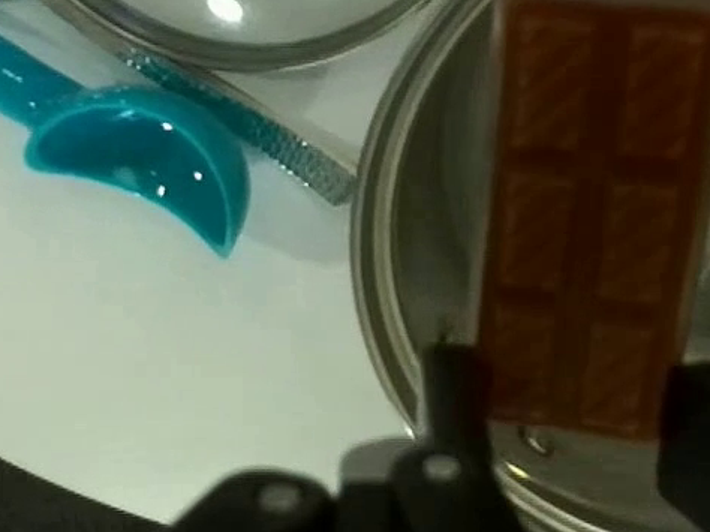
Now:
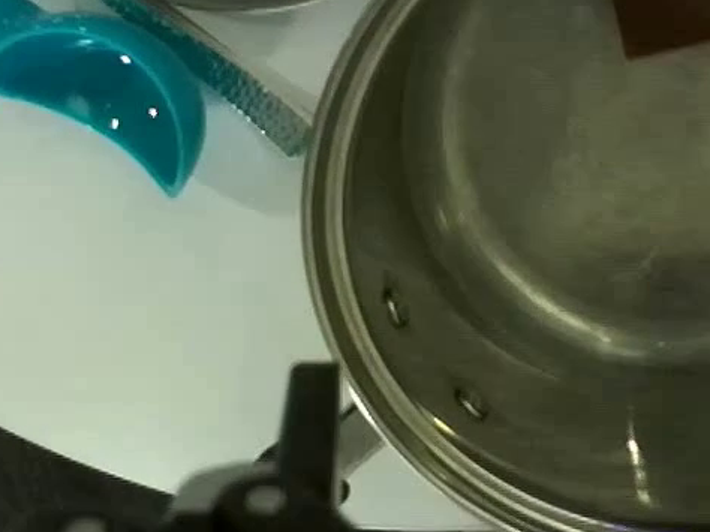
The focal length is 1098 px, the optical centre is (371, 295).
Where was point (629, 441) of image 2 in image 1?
hidden
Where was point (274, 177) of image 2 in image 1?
[321, 227]
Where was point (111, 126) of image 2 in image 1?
[158, 193]
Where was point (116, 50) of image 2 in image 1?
[156, 118]
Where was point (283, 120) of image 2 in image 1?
[326, 171]
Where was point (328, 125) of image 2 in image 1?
[371, 181]
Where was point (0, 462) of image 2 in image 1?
[74, 512]
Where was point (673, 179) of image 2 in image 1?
out of view
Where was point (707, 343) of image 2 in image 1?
out of view
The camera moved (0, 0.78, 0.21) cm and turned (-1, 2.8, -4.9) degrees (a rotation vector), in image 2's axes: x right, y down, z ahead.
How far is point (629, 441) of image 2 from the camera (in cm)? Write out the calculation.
Same point in image 1: hidden, so can't triangulate
Estimated depth ≈ 31.7 cm
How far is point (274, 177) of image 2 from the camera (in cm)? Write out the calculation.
Same point in image 1: (321, 227)
Lens distortion: small
With the camera's turn undone = (321, 227) rotated by (1, -2.8, 4.9) degrees = (274, 201)
Shift in y = 201 − 177 = 24 px
Pixels from centre = 201 − 295 = -94 px
Depth = (focal length × move down − pixels from centre × move ahead) / shift = (1098 × 0.78 − (-94) × 0.21) / 24 = (856.44 − (-19.74)) / 24 = 876.18 / 24 = 36.5 cm
